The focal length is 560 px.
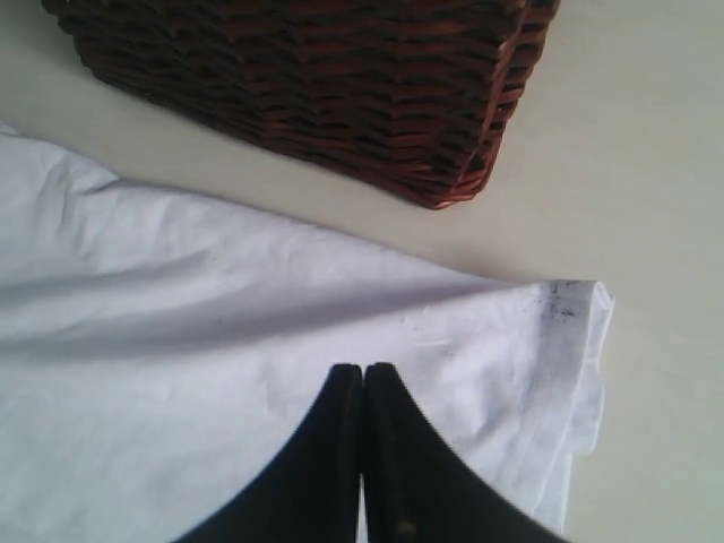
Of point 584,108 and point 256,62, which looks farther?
point 584,108

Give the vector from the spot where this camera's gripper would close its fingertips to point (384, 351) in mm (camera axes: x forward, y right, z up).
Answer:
(185, 12, -22)

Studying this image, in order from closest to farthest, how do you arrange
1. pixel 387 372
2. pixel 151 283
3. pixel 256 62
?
pixel 387 372, pixel 256 62, pixel 151 283

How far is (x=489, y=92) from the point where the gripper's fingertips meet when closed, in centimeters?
15.7

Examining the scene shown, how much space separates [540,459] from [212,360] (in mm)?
179

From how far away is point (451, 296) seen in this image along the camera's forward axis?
315 millimetres

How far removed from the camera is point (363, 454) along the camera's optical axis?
98mm

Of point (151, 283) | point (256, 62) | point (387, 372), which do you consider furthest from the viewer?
point (151, 283)

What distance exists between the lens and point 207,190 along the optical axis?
13.82 inches

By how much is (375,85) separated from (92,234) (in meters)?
0.204

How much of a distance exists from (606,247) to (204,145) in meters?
0.255

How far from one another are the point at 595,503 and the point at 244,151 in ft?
0.916

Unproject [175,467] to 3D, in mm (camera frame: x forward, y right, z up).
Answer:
(290, -95, -112)

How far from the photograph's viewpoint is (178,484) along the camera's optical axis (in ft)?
0.941

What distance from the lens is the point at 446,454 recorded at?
0.082 meters

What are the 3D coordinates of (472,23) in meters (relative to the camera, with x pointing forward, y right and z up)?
(0.200, 0.040, 0.081)

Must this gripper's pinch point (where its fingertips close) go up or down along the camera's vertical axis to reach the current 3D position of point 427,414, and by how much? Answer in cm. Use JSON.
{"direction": "down", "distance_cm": 5.2}

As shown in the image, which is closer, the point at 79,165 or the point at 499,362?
the point at 499,362

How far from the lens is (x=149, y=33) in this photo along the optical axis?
29.2cm

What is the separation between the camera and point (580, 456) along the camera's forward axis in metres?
0.280

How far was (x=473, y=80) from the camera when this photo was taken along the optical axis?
0.228 metres

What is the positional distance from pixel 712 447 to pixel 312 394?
0.201m

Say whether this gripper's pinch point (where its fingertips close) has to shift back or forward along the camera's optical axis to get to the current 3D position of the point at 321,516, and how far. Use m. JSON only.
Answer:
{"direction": "back", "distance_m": 0.055}

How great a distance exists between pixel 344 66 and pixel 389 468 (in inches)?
7.95

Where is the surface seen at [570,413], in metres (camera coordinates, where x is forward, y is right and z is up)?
(0.288, 0.108, -0.084)

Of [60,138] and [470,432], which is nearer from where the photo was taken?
[470,432]

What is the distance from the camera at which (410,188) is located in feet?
1.076
